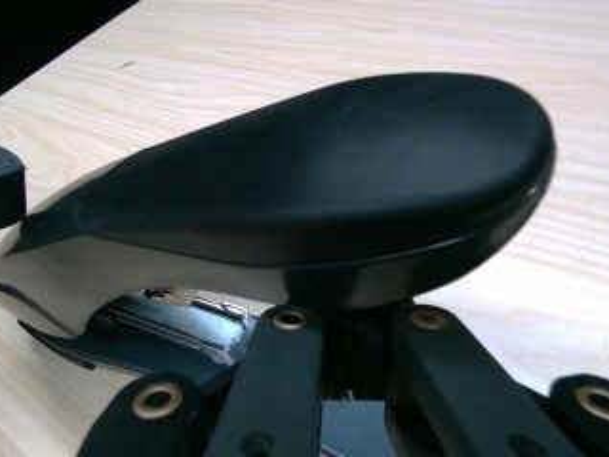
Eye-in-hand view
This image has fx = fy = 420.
I need the actual distance from the surface at (303,59) to the surface at (52,402), not the on-screen one. Answer in cm. Tell me briefly.
30 centimetres
Could you estimate how far the surface at (303,59) is from the camera, in cm? Tell me briefly.
Depth: 35 centimetres.
How far is the surface at (147,174) from me, looking through this camera, in cm? Answer in a sentence.
I'd say 9 centimetres.
Which is the more distant of the surface at (52,402) and the surface at (107,111)? Answer in a sentence.
I think the surface at (107,111).
How far is the surface at (562,162) from me, looking through this camera, in cm? Tell me briefly.
Depth: 23 centimetres.
what's the real distance the surface at (107,111) to the surface at (554,385)
Answer in cm. Answer in a sentence.
The distance is about 38 centimetres.
Is the surface at (233,252) less than 20 centimetres out from the lens?
Yes
